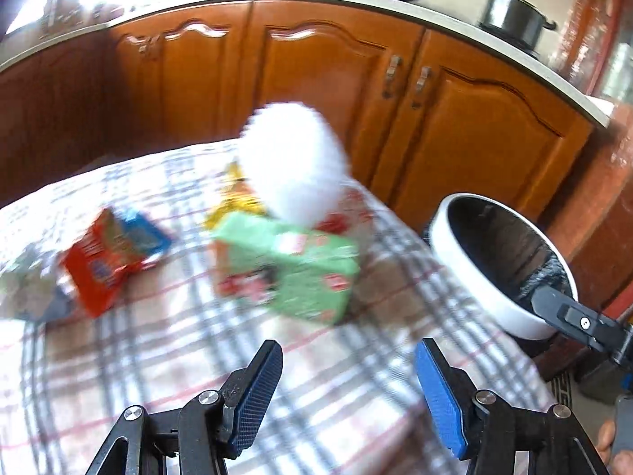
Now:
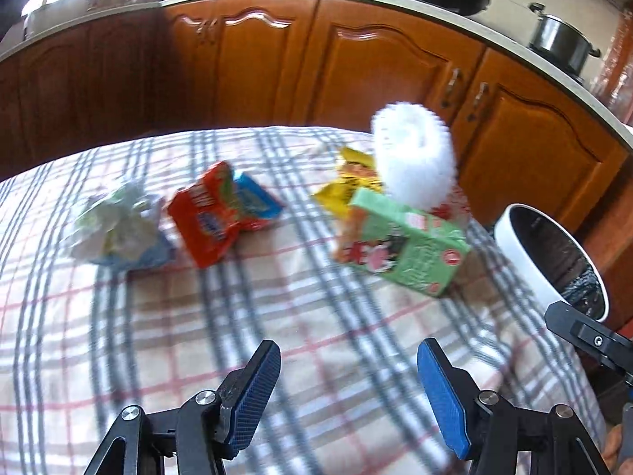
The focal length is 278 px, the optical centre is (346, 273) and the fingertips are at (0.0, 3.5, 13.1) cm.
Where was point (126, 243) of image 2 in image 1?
[28, 303]
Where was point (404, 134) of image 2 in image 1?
[275, 142]
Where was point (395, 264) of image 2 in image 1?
[277, 293]
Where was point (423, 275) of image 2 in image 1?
[311, 303]
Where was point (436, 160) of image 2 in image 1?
[312, 168]
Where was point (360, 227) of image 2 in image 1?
[228, 259]
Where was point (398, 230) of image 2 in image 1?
[262, 260]
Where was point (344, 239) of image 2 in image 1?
[218, 272]
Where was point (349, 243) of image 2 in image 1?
[221, 276]
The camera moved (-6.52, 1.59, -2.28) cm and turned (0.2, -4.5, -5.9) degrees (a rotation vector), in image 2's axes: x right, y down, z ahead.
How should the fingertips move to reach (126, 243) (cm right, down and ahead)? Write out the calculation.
In image 1: (28, 303)
Lens distortion: too large to triangulate
Depth ≈ 11.9 cm
Right of the camera ≈ -12.3 cm
Down from the camera ≈ -1.6 cm
From the fingertips = (right, down, depth) − fingertips = (-12.3, -1.6, 11.9) − (0.0, 3.5, 13.1) = (-12.3, -5.1, -1.2) cm
Between the fingers? no
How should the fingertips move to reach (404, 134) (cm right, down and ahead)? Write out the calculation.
In image 1: (275, 142)
Lens distortion: too large to triangulate
Depth ≈ 17.0 cm
Right of the camera ≈ 4.0 cm
Down from the camera ≈ -9.5 cm
From the fingertips = (right, down, depth) − fingertips = (4.0, -9.5, 17.0) − (0.0, 3.5, 13.1) = (4.0, -13.0, 3.9) cm
Between the fingers? no
